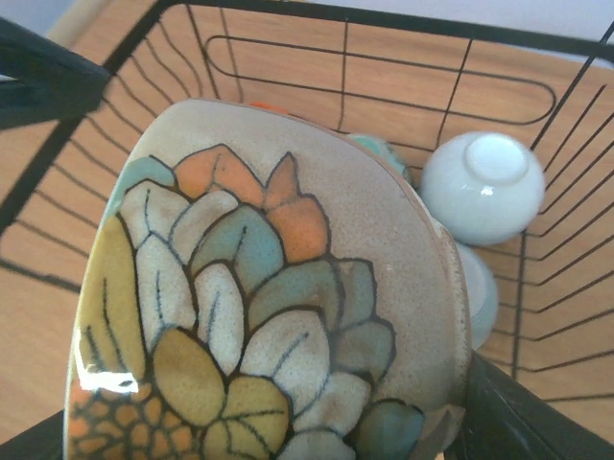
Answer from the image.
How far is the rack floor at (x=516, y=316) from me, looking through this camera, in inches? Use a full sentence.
The estimated depth of the rack floor at (x=516, y=316) from the camera is 14.0 in.
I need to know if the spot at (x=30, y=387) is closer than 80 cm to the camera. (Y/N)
Y.
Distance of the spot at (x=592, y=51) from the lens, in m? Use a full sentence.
The spot at (x=592, y=51) has a depth from the camera of 0.317 m.
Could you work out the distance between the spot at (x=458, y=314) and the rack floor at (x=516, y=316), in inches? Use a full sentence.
In the real scene, the spot at (x=458, y=314) and the rack floor at (x=516, y=316) are separated by 13.2 in, point to point.
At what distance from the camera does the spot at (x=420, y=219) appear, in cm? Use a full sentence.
The distance between the lens and the spot at (x=420, y=219) is 7.7 cm.
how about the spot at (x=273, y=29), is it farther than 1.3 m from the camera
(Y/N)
N.
